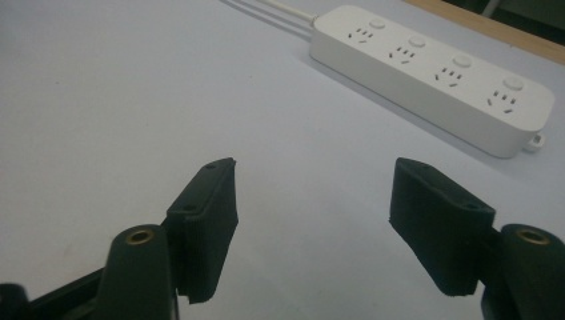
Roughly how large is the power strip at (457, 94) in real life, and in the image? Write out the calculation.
Real size ≈ 18.9 cm
Edges: (314, 33), (540, 130)
Size in pixels = √((540 − 314)² + (130 − 33)²) = 246 px
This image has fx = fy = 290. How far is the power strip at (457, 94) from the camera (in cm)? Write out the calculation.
Distance from the camera = focal length × real size ÷ size in pixels = 290 × 18.9 ÷ 246 = 22.3 cm
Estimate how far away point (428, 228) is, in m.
0.082
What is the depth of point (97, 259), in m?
0.157
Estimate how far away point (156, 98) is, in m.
0.240
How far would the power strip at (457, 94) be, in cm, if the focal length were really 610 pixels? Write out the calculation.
Distance from the camera = focal length × real size ÷ size in pixels = 610 × 18.9 ÷ 246 = 46.9 cm
